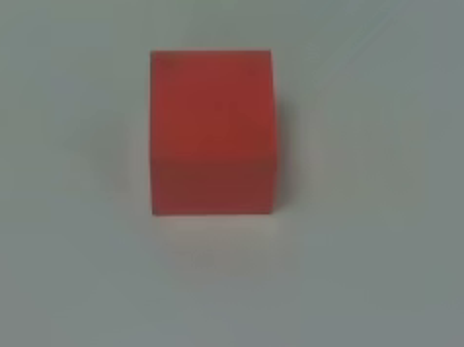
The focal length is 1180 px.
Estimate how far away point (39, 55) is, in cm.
43.2
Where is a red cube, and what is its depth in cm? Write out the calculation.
Pixel: (211, 98)
Edges: (214, 51), (214, 213)
Size in pixels = 213 - 51 = 162 px
Physical size ≈ 5.3 cm
Depth = focal length · physical size / size in pixels = 1180 · 5.3 / 162 = 38.6 cm
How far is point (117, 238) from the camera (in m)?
0.389
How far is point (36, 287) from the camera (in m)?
0.378
